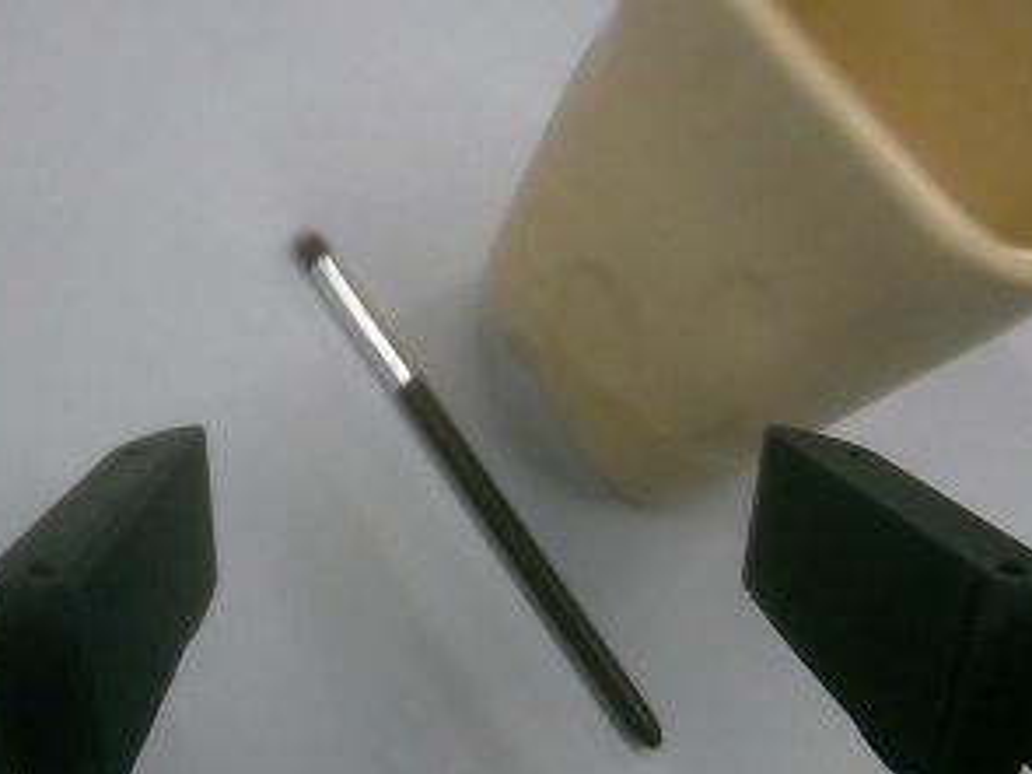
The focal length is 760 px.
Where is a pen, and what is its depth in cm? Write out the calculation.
Position in the image: (599, 670)
Opposite edges: (303, 236), (653, 746)
Size in pixels = sqrt((653 - 303)^2 + (746 - 236)^2) = 619 px
True size ≈ 15.7 cm
Distance from the camera = focal length * true size / size in pixels = 760 * 15.7 / 619 = 19.3 cm
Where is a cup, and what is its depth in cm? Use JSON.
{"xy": [837, 176], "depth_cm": 10.3}
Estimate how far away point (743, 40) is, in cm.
10.5
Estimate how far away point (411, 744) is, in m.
0.17
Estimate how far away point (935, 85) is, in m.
0.15
